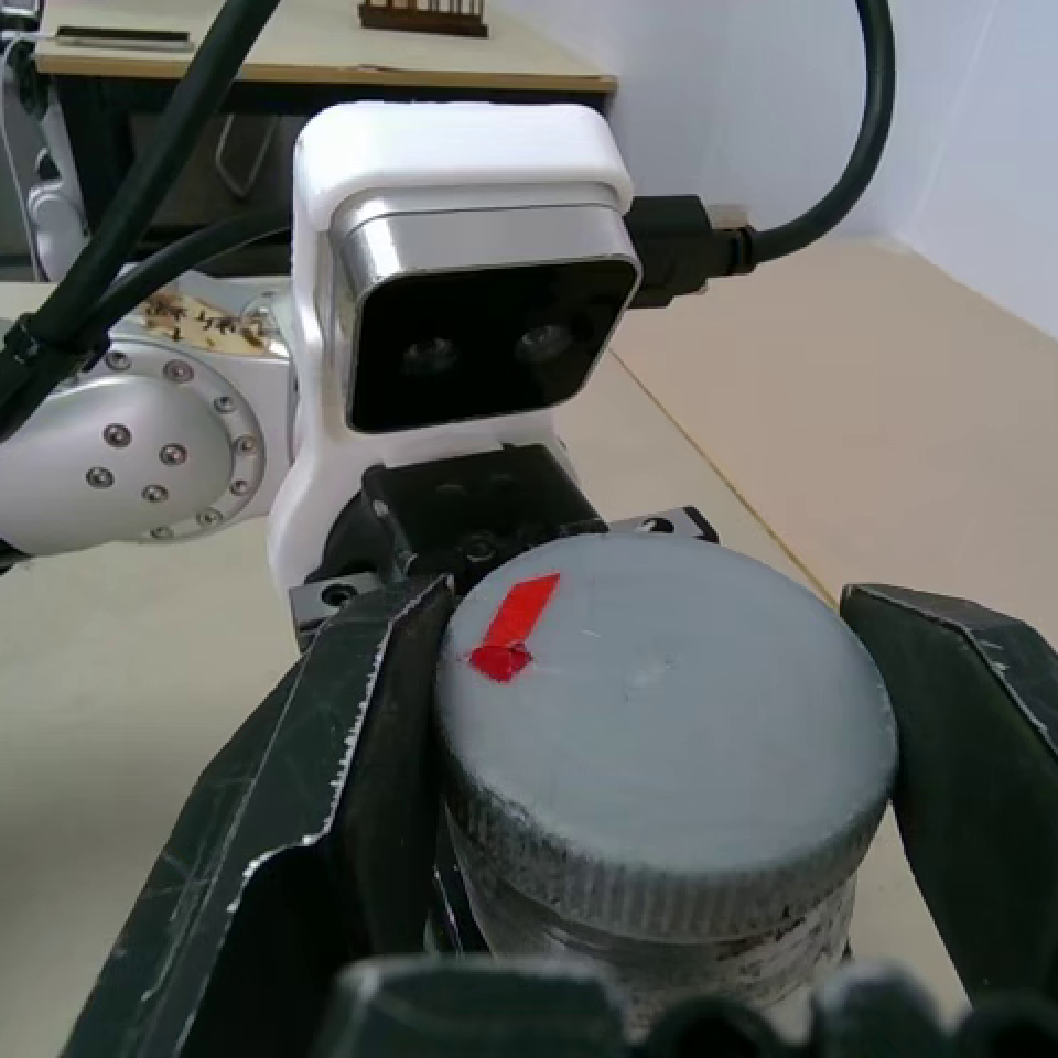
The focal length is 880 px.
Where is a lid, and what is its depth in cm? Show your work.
Position in the image: (662, 728)
Endpoints: (441, 737), (893, 737)
Span in the image = 893 - 441 = 452 px
True span: about 4.3 cm
Distance from the camera = focal length * true span / span in the image = 880 * 4.3 / 452 = 8.4 cm
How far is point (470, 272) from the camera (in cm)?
11.1
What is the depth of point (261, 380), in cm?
20.0
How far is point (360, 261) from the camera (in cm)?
11.0
